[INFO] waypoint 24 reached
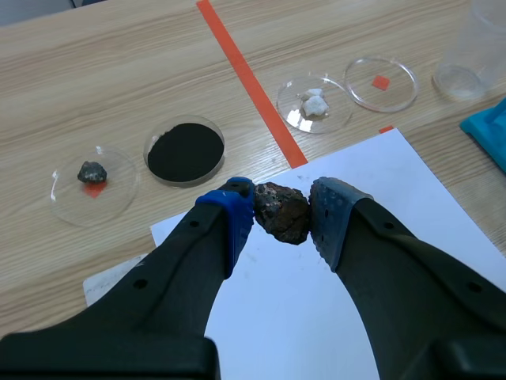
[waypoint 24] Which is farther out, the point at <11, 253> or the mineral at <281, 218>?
The point at <11, 253>.
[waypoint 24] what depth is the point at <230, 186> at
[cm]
Approx. 14 cm.
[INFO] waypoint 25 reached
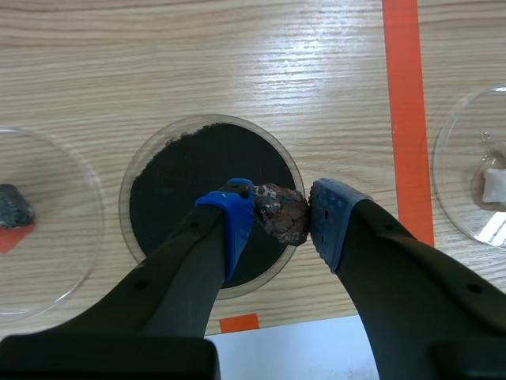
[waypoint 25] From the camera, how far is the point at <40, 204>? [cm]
Approx. 16 cm.
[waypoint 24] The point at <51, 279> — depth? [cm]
Approx. 29 cm.
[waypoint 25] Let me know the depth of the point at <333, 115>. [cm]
Approx. 17 cm.
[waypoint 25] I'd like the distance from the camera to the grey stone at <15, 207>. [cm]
Approx. 14 cm.
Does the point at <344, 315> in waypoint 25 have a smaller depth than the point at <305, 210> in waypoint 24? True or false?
False.
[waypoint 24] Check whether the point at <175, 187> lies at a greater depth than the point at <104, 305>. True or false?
True.
